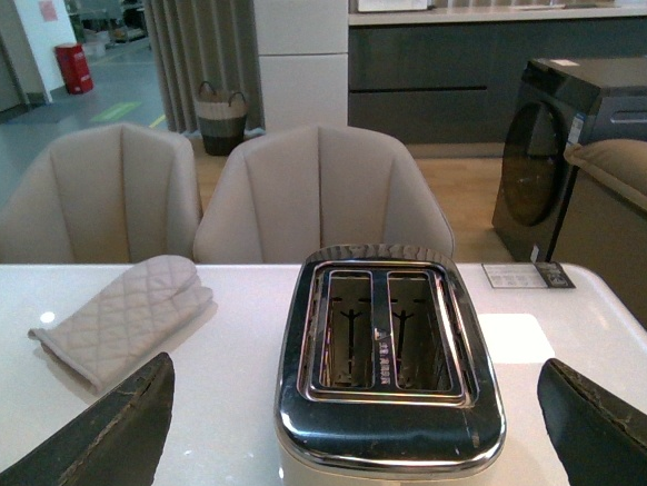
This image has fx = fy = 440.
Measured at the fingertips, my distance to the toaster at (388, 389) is 21.3 centimetres.
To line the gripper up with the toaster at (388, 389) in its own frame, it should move 3.9 centimetres to the right and 15.1 centimetres down.
